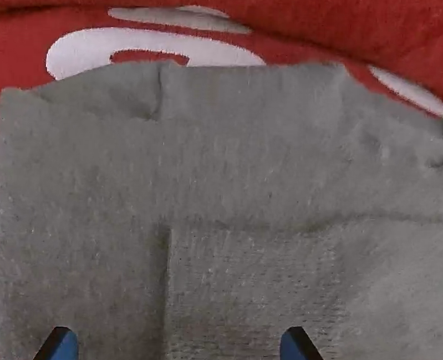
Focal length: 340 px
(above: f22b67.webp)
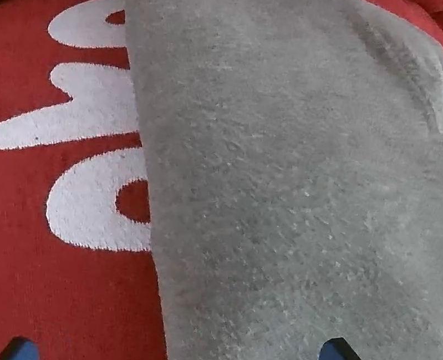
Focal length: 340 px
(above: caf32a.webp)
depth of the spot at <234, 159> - 127 mm
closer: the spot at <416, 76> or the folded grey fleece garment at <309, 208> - The folded grey fleece garment at <309, 208>
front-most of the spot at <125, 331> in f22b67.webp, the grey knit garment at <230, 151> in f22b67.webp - The spot at <125, 331> in f22b67.webp
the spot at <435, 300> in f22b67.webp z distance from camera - 168 mm
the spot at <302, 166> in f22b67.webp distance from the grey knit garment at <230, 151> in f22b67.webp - 39 mm
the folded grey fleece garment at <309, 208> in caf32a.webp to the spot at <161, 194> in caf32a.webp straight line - 57 mm
